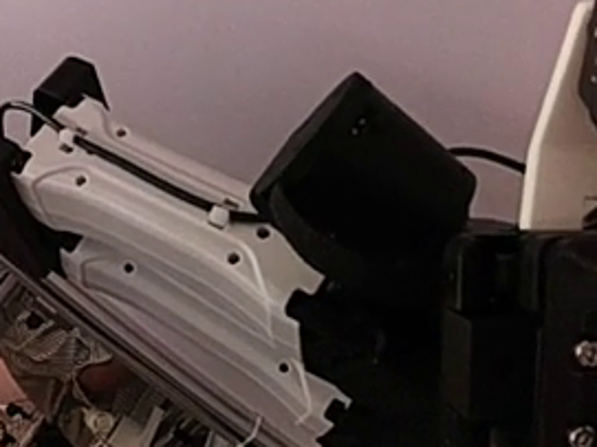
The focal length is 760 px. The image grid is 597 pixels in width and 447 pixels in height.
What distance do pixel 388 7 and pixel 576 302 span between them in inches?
17.85

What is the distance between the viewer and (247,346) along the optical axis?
0.44m

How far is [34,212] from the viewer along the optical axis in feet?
1.35

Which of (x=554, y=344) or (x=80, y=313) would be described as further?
(x=80, y=313)

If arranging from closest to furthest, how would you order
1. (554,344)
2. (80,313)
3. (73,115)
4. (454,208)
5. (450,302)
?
(554,344), (450,302), (454,208), (73,115), (80,313)

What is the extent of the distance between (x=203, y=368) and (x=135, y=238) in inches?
15.52

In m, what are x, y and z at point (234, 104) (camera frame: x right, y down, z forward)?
(-0.054, -0.099, 0.631)

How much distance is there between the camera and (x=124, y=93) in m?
0.64

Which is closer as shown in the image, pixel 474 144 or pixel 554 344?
pixel 554 344

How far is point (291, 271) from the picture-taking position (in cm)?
33.6

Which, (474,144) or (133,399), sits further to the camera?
(133,399)

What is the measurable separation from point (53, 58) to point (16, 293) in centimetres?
42.1

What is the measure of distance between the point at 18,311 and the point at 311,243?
80.7cm

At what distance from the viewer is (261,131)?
63.8 cm

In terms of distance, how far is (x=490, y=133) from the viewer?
60.8 cm

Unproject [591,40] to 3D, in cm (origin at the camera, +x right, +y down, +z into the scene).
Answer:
(7.4, -4.8, 18.1)

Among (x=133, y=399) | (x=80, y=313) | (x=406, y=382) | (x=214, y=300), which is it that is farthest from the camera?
(x=133, y=399)

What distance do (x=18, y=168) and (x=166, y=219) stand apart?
90mm

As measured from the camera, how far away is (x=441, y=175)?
257mm

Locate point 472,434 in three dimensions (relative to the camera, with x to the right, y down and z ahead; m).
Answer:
(0.045, 0.056, 0.191)

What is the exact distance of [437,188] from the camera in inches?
10.06

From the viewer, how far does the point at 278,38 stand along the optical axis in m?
0.60

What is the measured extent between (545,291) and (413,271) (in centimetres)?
8.7
